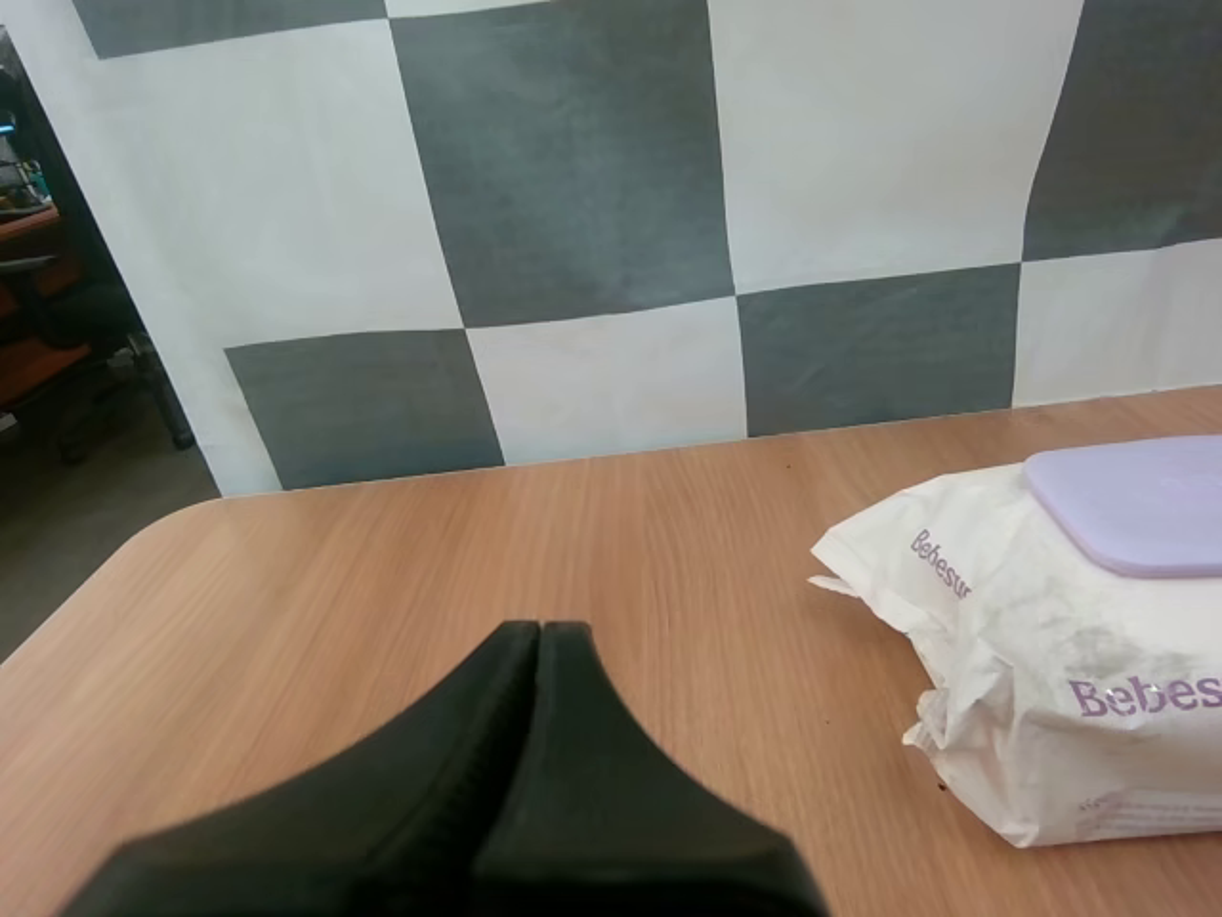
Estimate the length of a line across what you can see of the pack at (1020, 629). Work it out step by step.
Physical span ≈ 12.1 cm
Endpoints: (1006, 467), (1039, 846)
Apparent span = √((1039 - 1006)² + (846 - 467)²) = 380 px
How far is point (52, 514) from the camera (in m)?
1.804
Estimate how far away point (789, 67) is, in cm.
34.4
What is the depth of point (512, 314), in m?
0.415
